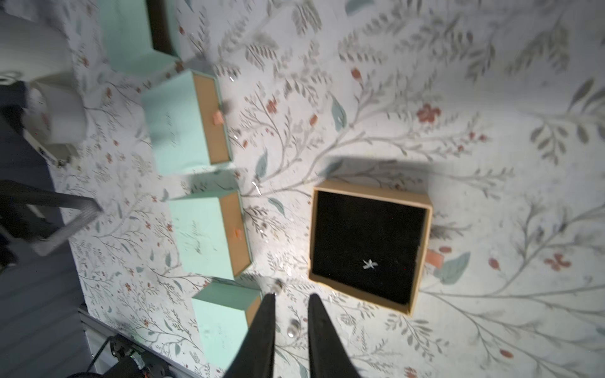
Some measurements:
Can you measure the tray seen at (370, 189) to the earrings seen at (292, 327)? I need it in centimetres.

The distance is about 18.8 centimetres.

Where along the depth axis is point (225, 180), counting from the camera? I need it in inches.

Its depth is about 10.4 inches.

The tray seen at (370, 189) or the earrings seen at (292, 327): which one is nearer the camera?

the tray

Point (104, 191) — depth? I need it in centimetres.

The depth is 40.6 centimetres.

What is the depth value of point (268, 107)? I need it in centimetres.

Looks like 21.9 centimetres.

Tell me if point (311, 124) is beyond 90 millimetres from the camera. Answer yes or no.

Yes.

